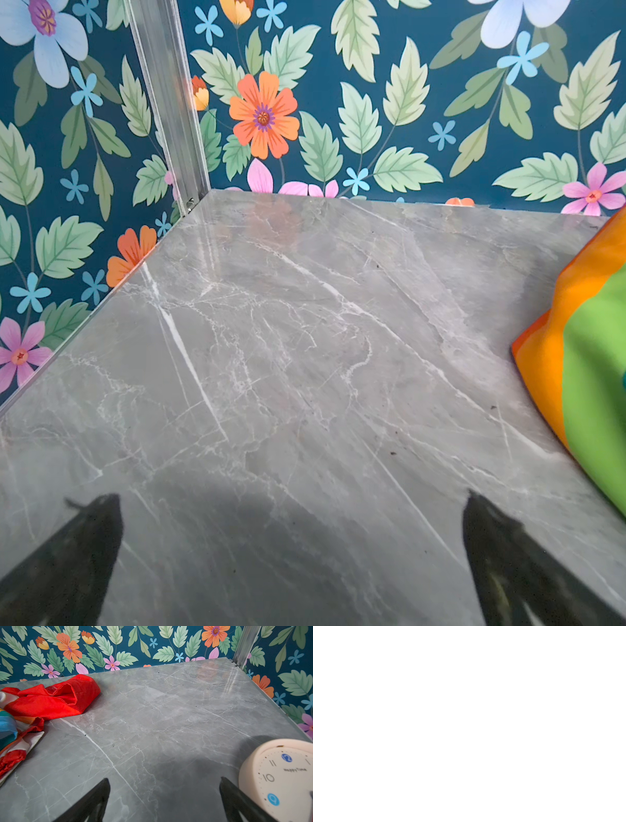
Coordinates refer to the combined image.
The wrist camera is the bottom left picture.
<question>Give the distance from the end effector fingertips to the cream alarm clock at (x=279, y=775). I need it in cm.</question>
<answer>That's about 14.6 centimetres.</answer>
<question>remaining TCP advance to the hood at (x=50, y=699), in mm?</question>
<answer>It's 176 millimetres.</answer>
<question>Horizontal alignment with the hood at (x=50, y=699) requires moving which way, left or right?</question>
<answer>Pretty sure it's left.</answer>
